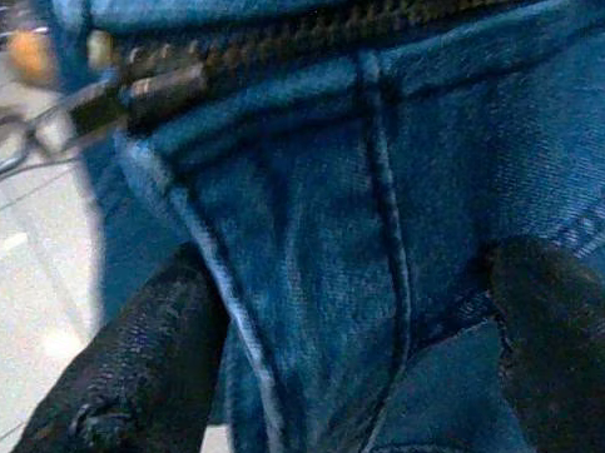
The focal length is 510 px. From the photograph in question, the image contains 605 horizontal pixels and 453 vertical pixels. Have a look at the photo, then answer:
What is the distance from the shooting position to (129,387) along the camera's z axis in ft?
0.205

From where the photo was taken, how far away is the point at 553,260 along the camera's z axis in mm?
84

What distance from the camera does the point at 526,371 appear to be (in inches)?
3.37

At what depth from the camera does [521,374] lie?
8.8 cm

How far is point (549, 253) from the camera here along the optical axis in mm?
87

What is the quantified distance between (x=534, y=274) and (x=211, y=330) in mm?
54

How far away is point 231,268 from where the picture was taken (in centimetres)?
7.7

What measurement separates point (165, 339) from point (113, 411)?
12mm

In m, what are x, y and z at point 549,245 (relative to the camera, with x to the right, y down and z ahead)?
(0.045, 0.004, 0.091)

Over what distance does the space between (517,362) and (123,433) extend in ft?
0.214

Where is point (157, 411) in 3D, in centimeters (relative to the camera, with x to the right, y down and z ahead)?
(-1.8, 2.4, 6.6)

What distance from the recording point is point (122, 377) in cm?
6.3

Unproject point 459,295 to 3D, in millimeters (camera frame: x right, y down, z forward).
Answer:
(32, 14, 101)

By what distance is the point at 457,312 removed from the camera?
4.03 inches

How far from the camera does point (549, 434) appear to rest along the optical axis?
0.255 ft
